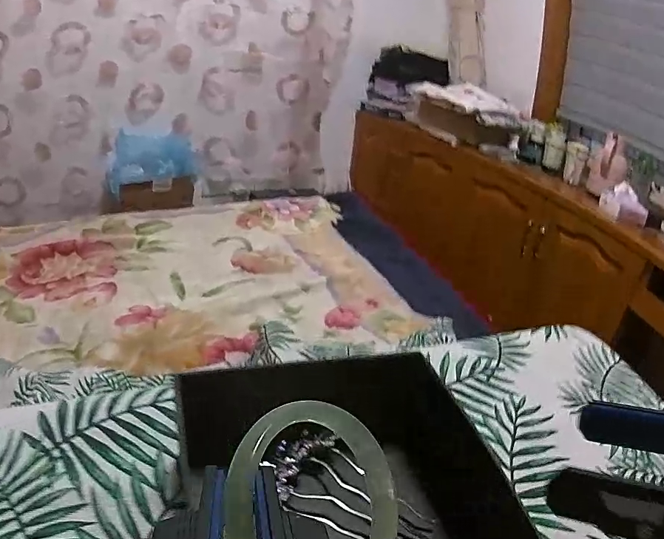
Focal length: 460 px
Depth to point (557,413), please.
I'd say 30 cm.

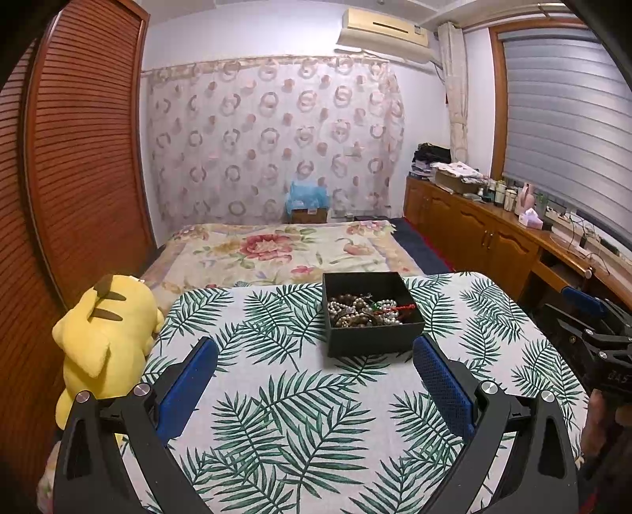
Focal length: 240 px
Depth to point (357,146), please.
I'd say 195 cm.

